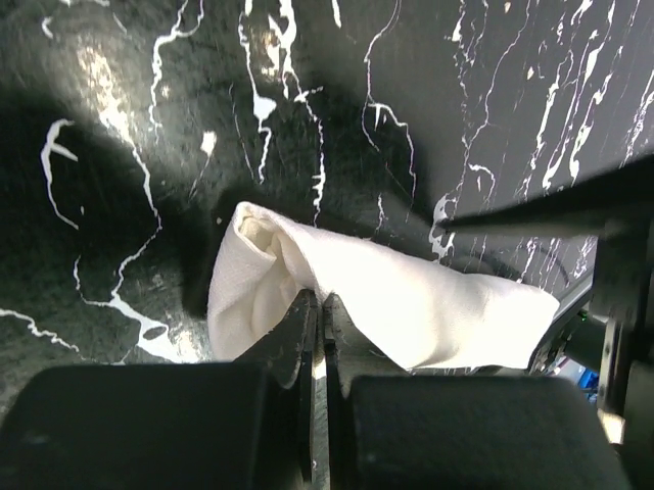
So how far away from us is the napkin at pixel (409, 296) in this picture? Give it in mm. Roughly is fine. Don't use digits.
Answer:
two hundred eleven millimetres
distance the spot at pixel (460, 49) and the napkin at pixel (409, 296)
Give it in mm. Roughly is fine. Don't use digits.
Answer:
one hundred twenty millimetres
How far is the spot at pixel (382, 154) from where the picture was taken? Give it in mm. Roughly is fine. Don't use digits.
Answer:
one hundred sixty-eight millimetres
